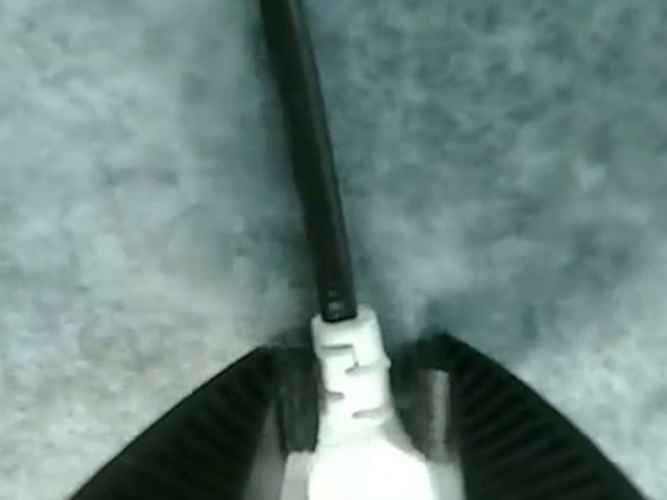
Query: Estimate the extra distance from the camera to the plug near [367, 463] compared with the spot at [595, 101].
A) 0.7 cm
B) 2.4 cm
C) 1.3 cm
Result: B) 2.4 cm
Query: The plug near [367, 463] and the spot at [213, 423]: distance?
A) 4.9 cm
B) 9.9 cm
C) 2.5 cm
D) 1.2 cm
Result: C) 2.5 cm
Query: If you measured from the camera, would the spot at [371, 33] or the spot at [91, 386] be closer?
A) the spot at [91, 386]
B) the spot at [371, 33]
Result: B) the spot at [371, 33]
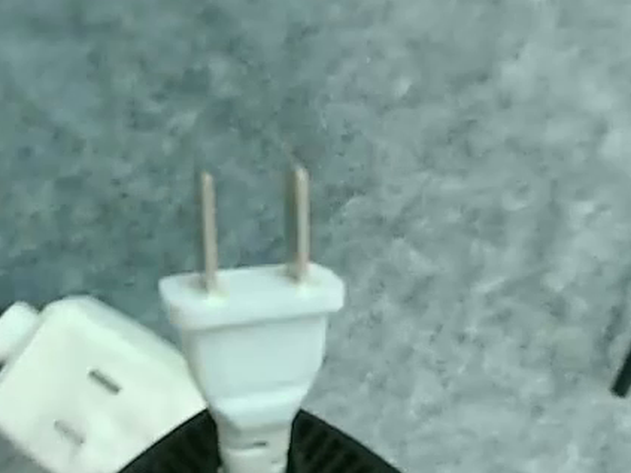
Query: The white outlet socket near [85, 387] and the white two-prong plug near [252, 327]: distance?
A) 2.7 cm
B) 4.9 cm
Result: B) 4.9 cm
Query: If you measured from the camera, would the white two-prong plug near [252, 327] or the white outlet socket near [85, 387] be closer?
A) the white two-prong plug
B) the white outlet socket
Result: A) the white two-prong plug
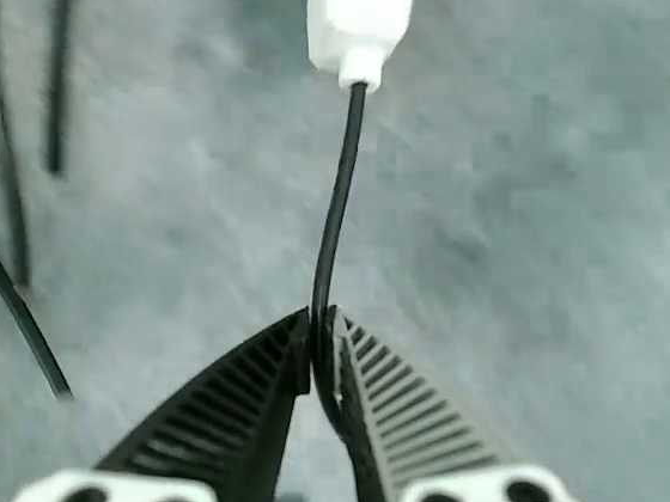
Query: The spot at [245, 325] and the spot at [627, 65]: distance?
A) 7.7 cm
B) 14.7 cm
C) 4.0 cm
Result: B) 14.7 cm
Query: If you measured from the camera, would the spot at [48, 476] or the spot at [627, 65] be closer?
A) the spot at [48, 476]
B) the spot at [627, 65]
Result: B) the spot at [627, 65]
